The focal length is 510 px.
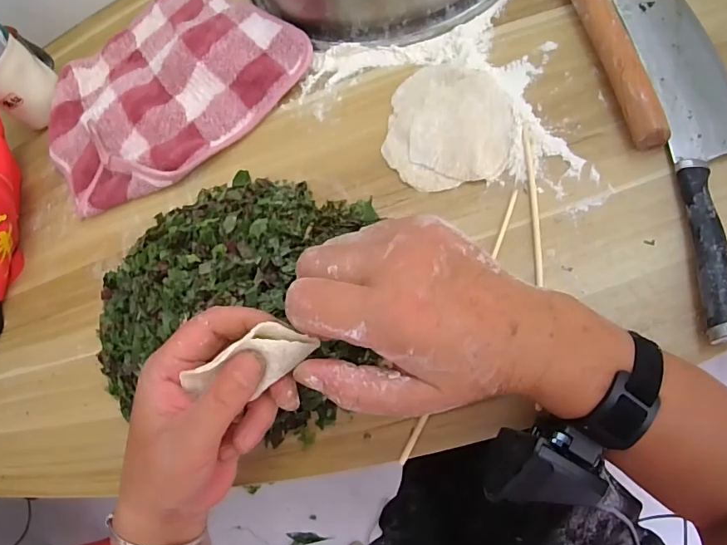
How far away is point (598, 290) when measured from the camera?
30.8 centimetres

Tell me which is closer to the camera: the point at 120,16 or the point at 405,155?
the point at 405,155

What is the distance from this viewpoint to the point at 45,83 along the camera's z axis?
48.1 centimetres

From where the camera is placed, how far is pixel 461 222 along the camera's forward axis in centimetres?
34.7

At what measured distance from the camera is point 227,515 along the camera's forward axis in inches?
41.88

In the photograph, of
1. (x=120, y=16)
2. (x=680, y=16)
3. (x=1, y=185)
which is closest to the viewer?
(x=680, y=16)

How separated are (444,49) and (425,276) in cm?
25.5

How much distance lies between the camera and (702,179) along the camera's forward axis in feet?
0.946

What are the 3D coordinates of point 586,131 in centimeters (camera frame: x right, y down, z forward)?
(16.6, -9.8, 34.0)

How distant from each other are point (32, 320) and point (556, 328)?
472 millimetres

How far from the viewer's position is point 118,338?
352 mm

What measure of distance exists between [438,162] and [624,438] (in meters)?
0.221

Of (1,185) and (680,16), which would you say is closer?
(680,16)

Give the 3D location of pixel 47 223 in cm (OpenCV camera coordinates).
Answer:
(-33.4, -5.2, 47.0)

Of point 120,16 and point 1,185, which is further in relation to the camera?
point 120,16

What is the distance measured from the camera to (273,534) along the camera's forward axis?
1.015 meters

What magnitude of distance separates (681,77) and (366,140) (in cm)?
26.3

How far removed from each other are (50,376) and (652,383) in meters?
0.477

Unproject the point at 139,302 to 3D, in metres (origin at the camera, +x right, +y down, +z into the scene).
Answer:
(-0.162, 0.023, 0.348)

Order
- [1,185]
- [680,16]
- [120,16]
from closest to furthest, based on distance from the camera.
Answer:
[680,16], [1,185], [120,16]

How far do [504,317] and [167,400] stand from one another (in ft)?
0.552

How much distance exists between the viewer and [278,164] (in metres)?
0.406

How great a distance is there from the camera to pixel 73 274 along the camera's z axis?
1.432 feet
